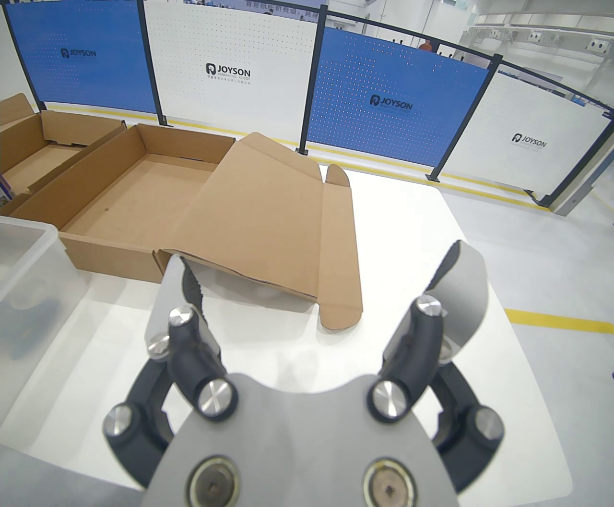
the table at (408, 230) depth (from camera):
45.5 cm
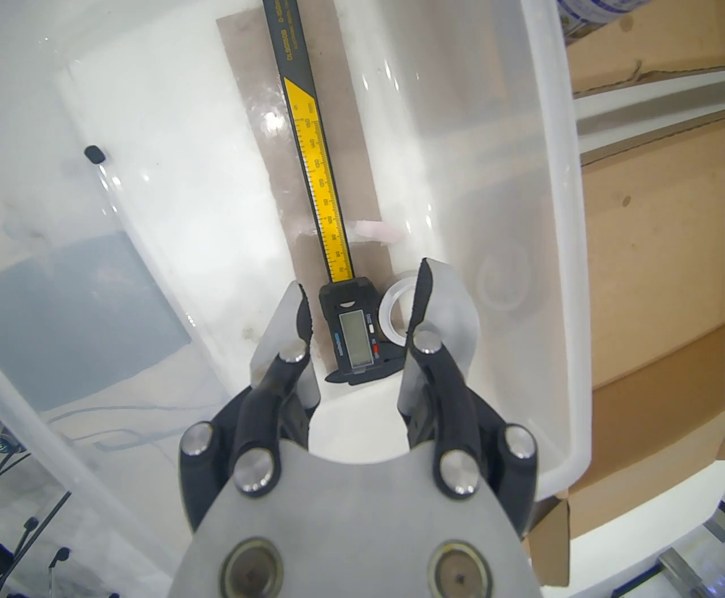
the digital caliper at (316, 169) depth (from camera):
14.3 cm
